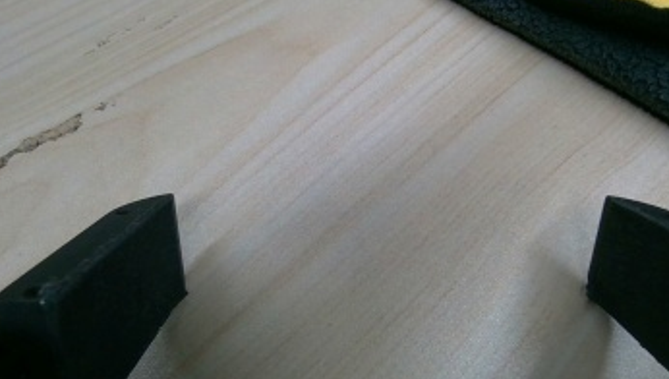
If you measured from the camera, would the spot at (383, 345) or the cloth @ (635, 57) be closer? -> The spot at (383, 345) is nearer.
I want to know how far the spot at (393, 304) is from the cloth @ (635, 57). -> That's roughly 97 mm.
Now determine: the spot at (281, 151) or the spot at (229, 29), which is farther from the camera? -> Looks like the spot at (229, 29).
